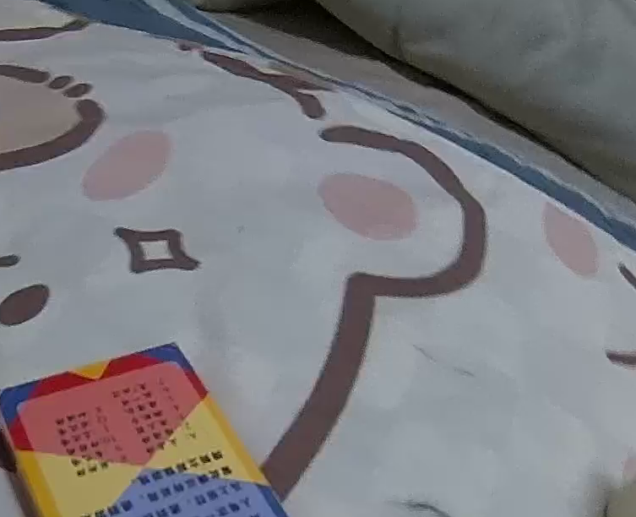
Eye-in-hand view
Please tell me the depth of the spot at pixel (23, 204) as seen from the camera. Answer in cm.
24.1 cm.

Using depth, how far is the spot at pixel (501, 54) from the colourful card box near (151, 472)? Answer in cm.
42.1 cm.

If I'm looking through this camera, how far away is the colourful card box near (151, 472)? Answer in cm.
13.6 cm.

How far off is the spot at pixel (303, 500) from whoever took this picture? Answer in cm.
17.3 cm.

